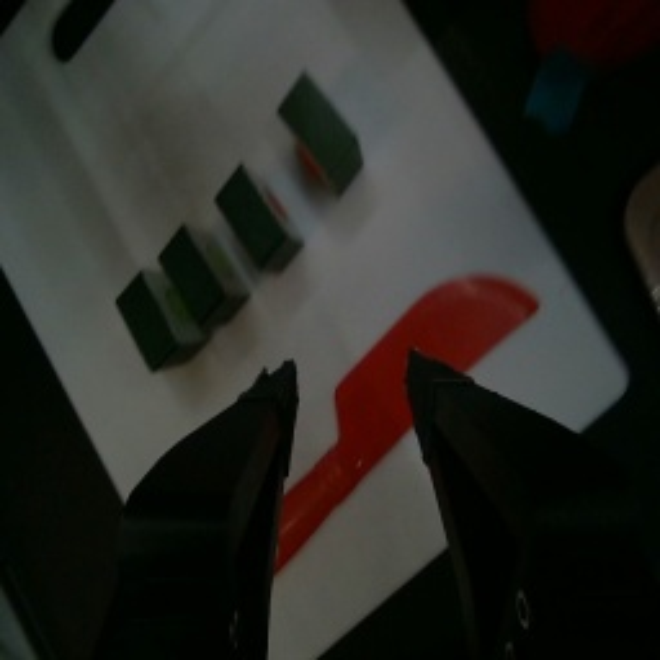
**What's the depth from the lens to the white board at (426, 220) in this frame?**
236 millimetres

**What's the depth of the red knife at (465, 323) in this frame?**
235 millimetres

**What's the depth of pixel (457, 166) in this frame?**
233 millimetres

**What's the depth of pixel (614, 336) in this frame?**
228 millimetres

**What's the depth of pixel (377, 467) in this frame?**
243 millimetres

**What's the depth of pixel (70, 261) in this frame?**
258 millimetres

